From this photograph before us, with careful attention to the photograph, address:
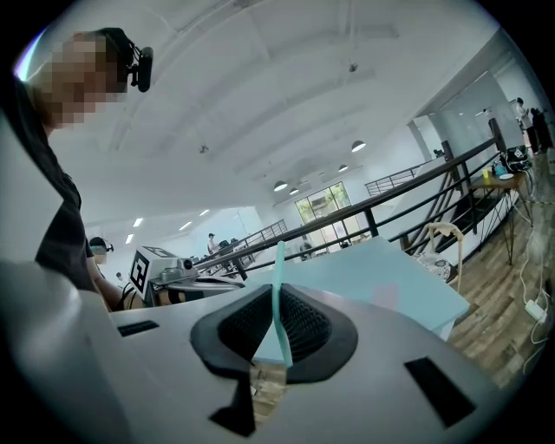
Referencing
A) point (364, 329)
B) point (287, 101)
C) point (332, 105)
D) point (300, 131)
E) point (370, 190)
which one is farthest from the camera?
point (370, 190)

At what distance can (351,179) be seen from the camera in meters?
6.10

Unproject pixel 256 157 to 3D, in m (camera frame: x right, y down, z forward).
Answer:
(-0.697, -2.239, 4.377)

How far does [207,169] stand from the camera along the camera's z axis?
11.818 ft

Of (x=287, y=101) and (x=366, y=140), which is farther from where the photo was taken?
(x=366, y=140)

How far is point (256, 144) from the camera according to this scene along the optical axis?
147.65 inches

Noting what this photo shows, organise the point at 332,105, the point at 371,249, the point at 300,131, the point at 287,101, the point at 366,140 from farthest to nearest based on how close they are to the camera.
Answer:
the point at 366,140
the point at 300,131
the point at 332,105
the point at 287,101
the point at 371,249

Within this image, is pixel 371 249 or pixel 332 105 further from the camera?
pixel 332 105

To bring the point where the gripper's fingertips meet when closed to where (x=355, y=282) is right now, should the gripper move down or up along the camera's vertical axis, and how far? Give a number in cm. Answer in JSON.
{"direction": "down", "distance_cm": 25.1}

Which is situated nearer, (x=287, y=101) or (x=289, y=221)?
(x=287, y=101)

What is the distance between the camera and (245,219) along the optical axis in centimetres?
594.8

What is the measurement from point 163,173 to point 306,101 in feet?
13.37

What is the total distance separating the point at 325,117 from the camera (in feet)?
11.33

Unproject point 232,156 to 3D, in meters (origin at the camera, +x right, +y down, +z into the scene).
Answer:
(-1.382, -2.050, 3.863)

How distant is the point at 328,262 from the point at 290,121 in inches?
156.98

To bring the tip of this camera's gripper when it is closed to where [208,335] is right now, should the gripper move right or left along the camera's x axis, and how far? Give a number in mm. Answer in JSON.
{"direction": "left", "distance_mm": 26}

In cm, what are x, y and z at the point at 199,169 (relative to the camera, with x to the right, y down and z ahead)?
(-221.9, -148.2, 338.0)

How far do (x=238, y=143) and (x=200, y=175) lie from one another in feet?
4.75

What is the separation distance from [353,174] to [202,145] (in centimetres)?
682.7

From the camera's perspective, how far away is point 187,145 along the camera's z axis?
2.47 meters

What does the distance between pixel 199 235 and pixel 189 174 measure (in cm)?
397.5

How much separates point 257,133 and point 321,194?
4.36 meters

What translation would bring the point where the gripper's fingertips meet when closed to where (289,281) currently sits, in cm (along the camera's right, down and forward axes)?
(10.0, 37.5, 75.5)

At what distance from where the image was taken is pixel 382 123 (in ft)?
10.02

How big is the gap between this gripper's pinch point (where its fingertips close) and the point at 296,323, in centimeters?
4.1

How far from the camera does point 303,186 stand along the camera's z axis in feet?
21.59

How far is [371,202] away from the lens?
0.95 m
